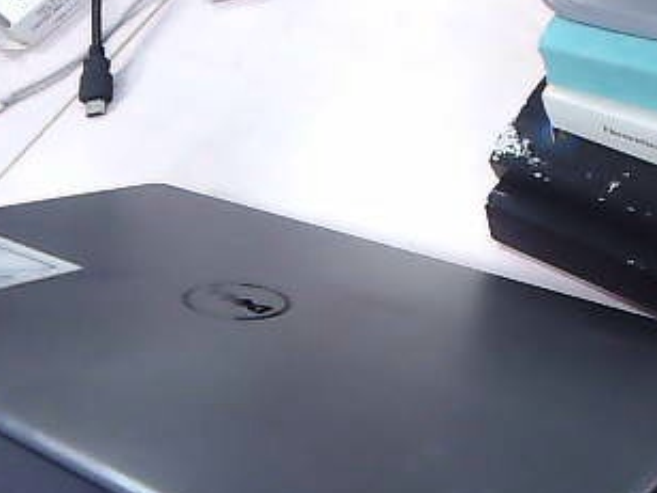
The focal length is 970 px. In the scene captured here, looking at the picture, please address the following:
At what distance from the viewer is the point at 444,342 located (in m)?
0.332

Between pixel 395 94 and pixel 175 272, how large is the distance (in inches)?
7.90

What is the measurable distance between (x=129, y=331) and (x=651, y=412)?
6.39 inches

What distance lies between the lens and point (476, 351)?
32.5 centimetres

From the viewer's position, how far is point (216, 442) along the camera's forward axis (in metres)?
0.238

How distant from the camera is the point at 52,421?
240 mm

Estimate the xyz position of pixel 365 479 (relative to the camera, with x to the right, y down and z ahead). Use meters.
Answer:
(0.009, 0.054, 0.226)

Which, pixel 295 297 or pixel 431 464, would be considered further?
pixel 295 297

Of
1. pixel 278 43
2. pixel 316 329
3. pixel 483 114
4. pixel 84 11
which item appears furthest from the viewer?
pixel 84 11

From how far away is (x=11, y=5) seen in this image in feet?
2.232

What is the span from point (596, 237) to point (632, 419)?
0.130 metres

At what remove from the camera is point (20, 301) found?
324 millimetres

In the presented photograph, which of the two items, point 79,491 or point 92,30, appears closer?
point 79,491

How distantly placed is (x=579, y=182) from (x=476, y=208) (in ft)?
0.252

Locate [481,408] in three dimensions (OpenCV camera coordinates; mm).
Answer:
(44, 46, 276)

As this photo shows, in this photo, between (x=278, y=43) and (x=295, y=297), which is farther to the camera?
(x=278, y=43)

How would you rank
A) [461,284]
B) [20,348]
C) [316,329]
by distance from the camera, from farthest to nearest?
1. [461,284]
2. [316,329]
3. [20,348]

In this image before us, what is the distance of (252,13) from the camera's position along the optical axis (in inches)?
24.32

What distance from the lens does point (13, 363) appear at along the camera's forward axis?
0.273 meters

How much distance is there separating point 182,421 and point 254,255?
0.175 metres

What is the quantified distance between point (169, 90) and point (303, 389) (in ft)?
1.199

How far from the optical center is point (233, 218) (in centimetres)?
48.5

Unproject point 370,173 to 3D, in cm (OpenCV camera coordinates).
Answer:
(2.2, -3.8, 50.2)
